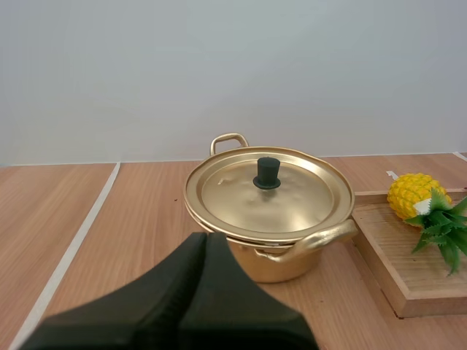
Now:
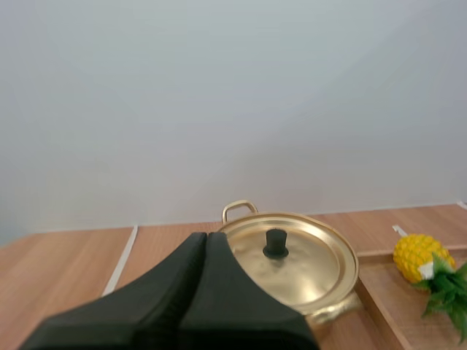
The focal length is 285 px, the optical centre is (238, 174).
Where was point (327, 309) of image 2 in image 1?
[321, 233]
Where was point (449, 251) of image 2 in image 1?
[446, 191]
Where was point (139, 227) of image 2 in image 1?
[122, 163]
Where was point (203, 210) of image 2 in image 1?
[190, 148]
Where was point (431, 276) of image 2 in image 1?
[427, 212]
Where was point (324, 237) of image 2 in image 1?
[318, 171]
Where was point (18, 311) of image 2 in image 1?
out of view
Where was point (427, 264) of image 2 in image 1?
[424, 201]
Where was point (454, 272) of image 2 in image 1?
[452, 208]
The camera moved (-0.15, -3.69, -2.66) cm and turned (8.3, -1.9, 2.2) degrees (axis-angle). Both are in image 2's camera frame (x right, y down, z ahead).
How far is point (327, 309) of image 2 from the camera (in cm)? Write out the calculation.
Match in image 1: (321, 233)
Lens distortion: small
Corrected for the turn = (321, 233) rotated by (-8.3, 1.9, -2.2) degrees = (338, 275)
Disparity in y = 275 - 309 = -34 px
Pixels from centre = 275 - 174 = 101 px
Depth = (focal length × move down - pixels from centre × move ahead) / disparity = (285 × (-3.69) - 101 × (-2.66)) / (-34) = (-1051.65 - (-268.66)) / (-34) = -782.99 / (-34) = 23.0 cm
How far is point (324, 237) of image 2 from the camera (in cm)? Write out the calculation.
Match in image 1: (318, 171)
Lens distortion: small
Corrected for the turn = (318, 171) rotated by (-8.3, 1.9, -2.2) degrees = (330, 209)
Disparity in y = 209 - 237 = -28 px
Pixels from centre = 209 - 174 = 35 px
Depth = (focal length × move down - pixels from centre × move ahead) / disparity = (285 × (-3.69) - 35 × (-2.66)) / (-28) = (-1051.65 - (-93.1)) / (-28) = -958.55 / (-28) = 34.2 cm
